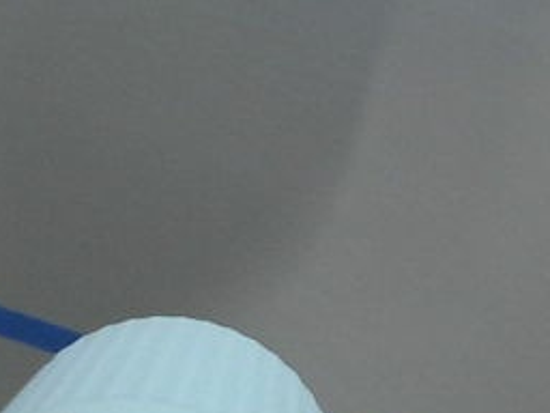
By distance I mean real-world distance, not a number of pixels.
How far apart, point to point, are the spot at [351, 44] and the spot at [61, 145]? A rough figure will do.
4 in
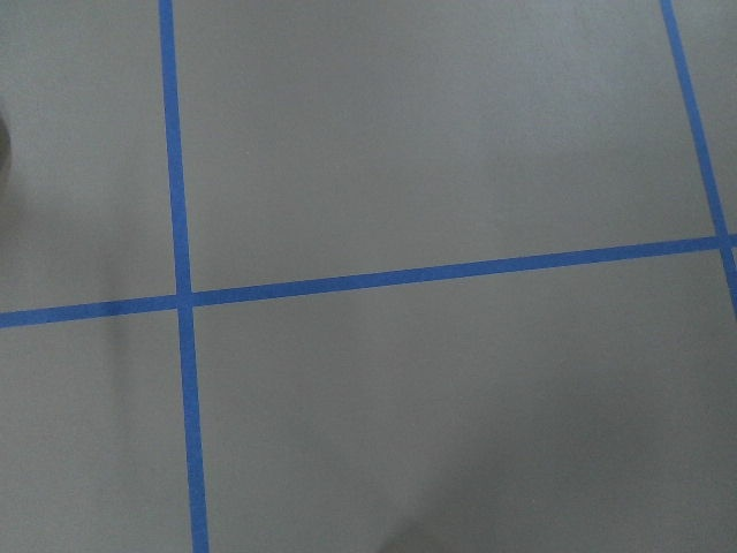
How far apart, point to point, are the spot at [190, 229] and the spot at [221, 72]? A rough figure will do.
5 in
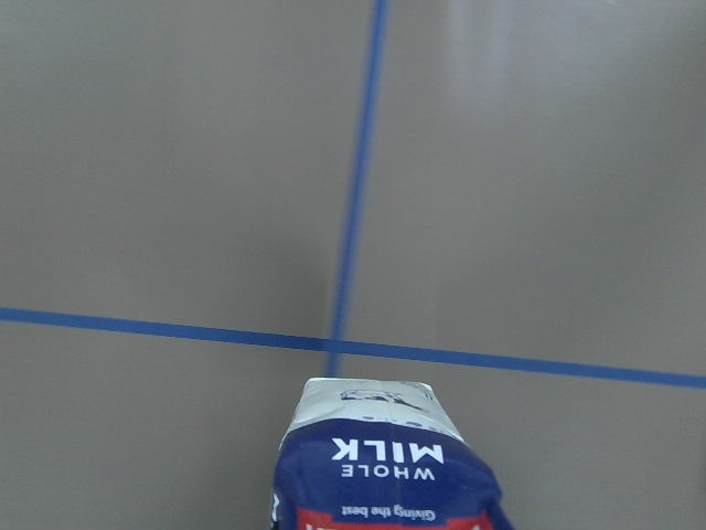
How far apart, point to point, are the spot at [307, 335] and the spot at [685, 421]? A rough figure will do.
13 in
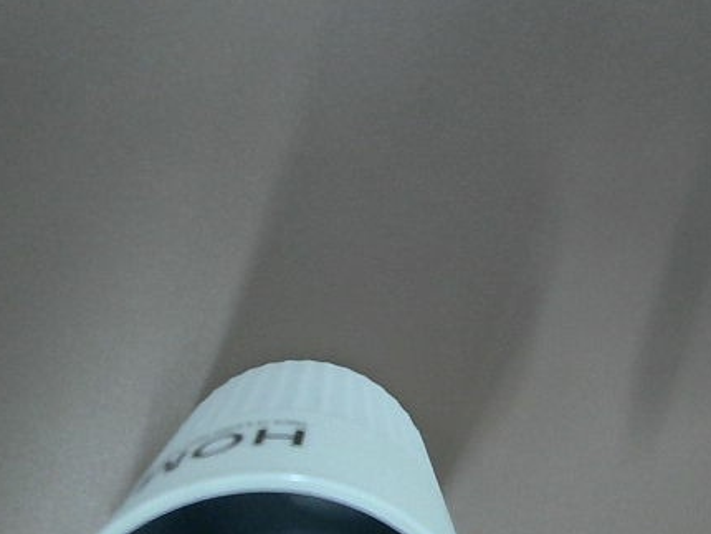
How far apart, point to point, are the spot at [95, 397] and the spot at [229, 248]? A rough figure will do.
2 in
